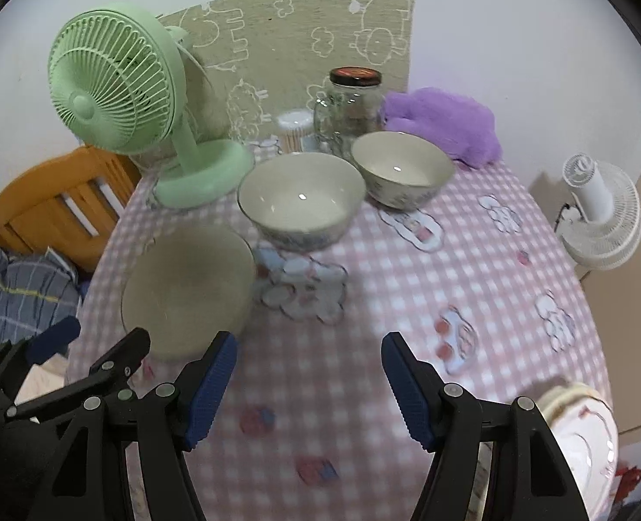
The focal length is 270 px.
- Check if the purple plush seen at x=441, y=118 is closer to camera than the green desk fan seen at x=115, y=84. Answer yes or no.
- no
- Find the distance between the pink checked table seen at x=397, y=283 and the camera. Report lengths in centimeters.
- about 27 cm
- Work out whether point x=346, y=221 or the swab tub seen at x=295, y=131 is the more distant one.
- the swab tub seen at x=295, y=131
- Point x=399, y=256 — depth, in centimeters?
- about 29 cm
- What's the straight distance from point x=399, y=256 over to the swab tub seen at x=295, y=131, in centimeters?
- about 22 cm
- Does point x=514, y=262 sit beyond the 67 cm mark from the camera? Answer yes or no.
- no
